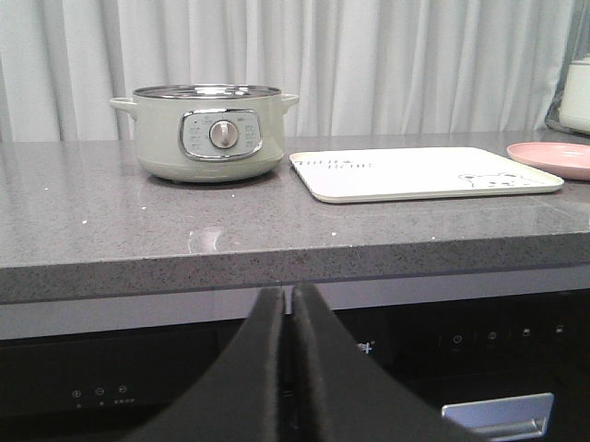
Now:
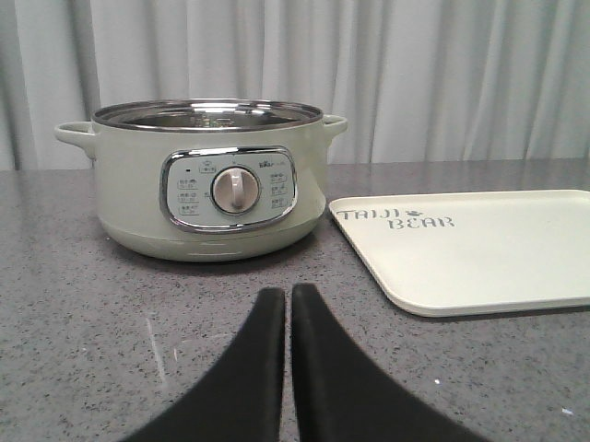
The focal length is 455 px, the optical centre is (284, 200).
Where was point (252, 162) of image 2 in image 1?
[233, 117]
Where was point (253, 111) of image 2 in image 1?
[236, 93]
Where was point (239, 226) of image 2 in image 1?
[226, 156]
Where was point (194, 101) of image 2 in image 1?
[196, 86]
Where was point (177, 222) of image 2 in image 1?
[188, 154]
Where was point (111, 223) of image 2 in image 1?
[146, 159]
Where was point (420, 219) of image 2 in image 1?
[350, 164]
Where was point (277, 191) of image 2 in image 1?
[249, 136]
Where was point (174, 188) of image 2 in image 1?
[187, 133]
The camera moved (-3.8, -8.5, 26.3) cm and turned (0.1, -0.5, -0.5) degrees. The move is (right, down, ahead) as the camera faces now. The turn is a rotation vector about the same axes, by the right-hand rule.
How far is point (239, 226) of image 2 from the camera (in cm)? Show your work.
Match in image 1: (226, 156)
Lens distortion: small
Corrected for the turn = (226, 156) rotated by (-0.1, 0.5, 0.5) degrees = (230, 156)
Disparity in y = 156 - 226 = -70 px
Pixels from centre = 156 - 200 = -44 px
Depth = (focal length × move down - pixels from centre × move ahead) / disparity = (455 × (-8.5) - (-44) × 26.3) / (-70) = (-3867.5 - (-1157.2)) / (-70) = -2710.3 / (-70) = 38.7 cm
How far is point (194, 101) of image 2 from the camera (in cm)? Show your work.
Match in image 1: (196, 86)
Lens distortion: small
Corrected for the turn = (196, 86) rotated by (-0.1, 0.5, 0.5) degrees = (201, 86)
Disparity in y = 86 - 101 = -15 px
Pixels from centre = 86 - 200 = -114 px
Depth = (focal length × move down - pixels from centre × move ahead) / disparity = (455 × (-8.5) - (-114) × 26.3) / (-15) = (-3867.5 - (-2998.2)) / (-15) = -869.3 / (-15) = 58.0 cm
